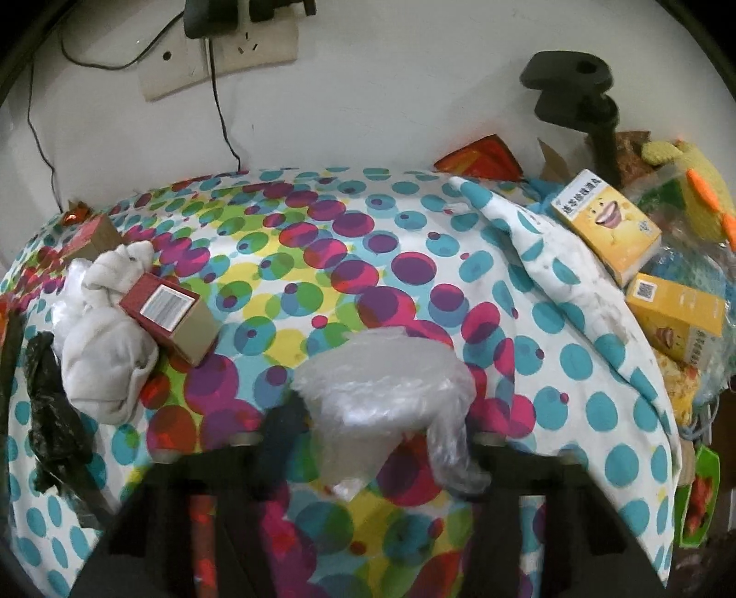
Q1. what is distance of the dotted tablecloth located at (368, 257) to the camera
Round it. (Use "null" if it's out of view.)
A1. ~0.18 m

Q2. How far from the camera would you say the red-and-tan box located at (172, 317) is? Round it. (Use "null" if it's out of view.)
A2. ~0.11 m

Q3. I need to know which of the spot at pixel (487, 210) and the spot at pixel (382, 395) is farther from the camera.
A3. the spot at pixel (487, 210)

